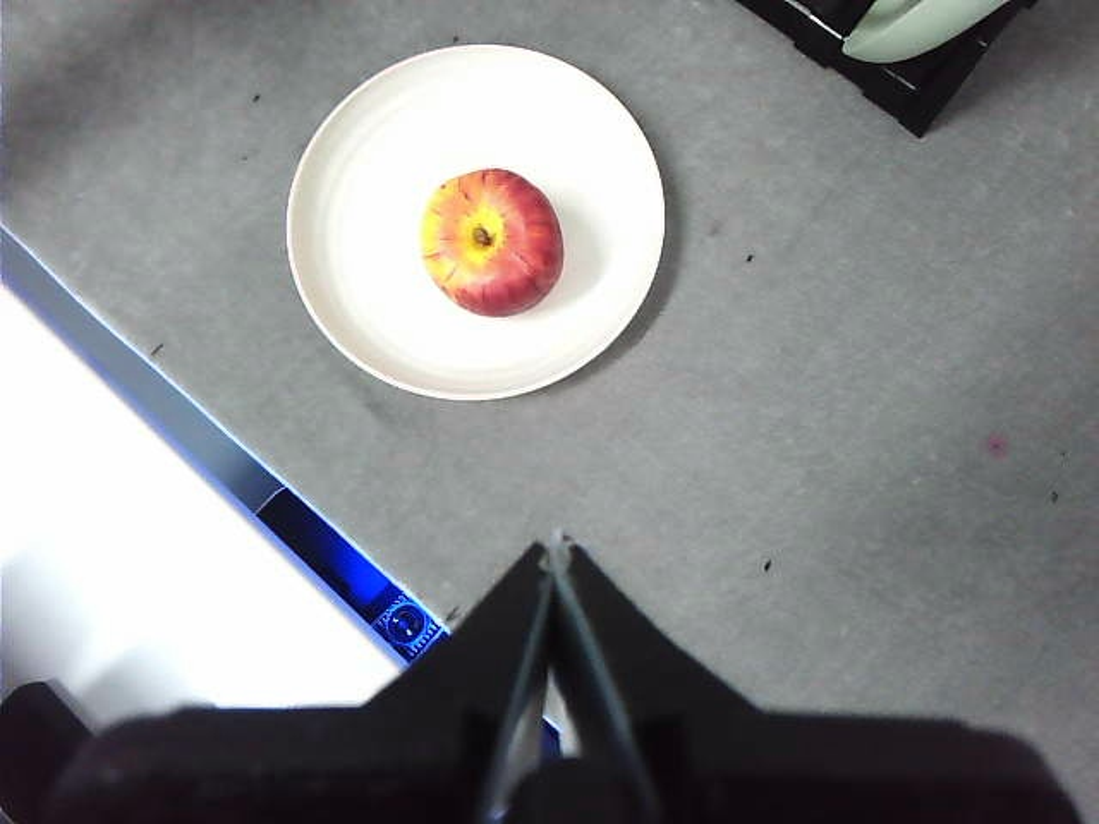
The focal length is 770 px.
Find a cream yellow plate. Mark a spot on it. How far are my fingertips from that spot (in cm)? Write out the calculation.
Where the fingertips would meet: at (562, 558), depth ≈ 13.4 cm
Cream yellow plate: at (370, 277), depth ≈ 42.3 cm
Ahead = object depth - fingertip depth = 42.3 - 13.4 = 28.9 cm
Right of the fingertips ≈ -10.5 cm
Down from the fingertips ≈ -9.8 cm
Distance = sqrt(ahead^2 + right^2 + down^2) = sqrt(28.9^2 + (-10.5)^2 + (-9.8)^2) = 32.3 cm
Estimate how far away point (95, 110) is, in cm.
45.7
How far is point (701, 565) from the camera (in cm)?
39.4
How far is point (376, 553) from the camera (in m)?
0.398
